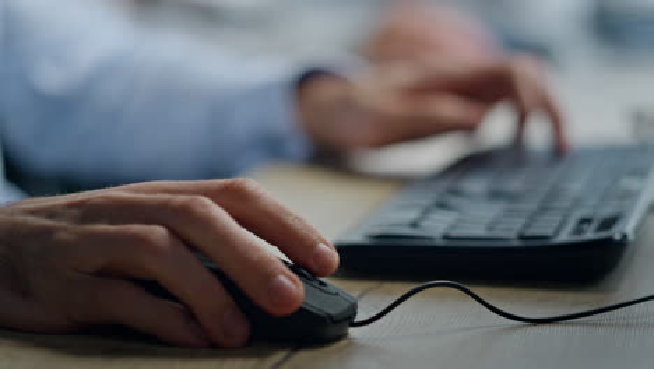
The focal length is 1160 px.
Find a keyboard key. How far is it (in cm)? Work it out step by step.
Location: (478, 235)
Opposite edges: (446, 234), (514, 236)
Size in the image = sqrt((514 - 446)^2 + (236 - 234)^2) = 68 px
Physical size: about 3.6 cm
Depth = focal length * physical size / size in the image = 1160 * 3.6 / 68 = 61.4 cm
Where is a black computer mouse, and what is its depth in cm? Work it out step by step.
Location: (299, 324)
Opposite edges: (140, 283), (352, 319)
Size in the image = sqrt((352 - 140)^2 + (319 - 283)^2) = 215 px
Physical size: about 9.5 cm
Depth = focal length * physical size / size in the image = 1160 * 9.5 / 215 = 51.3 cm
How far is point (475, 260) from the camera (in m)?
0.599
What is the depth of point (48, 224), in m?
0.523
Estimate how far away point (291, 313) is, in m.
0.506
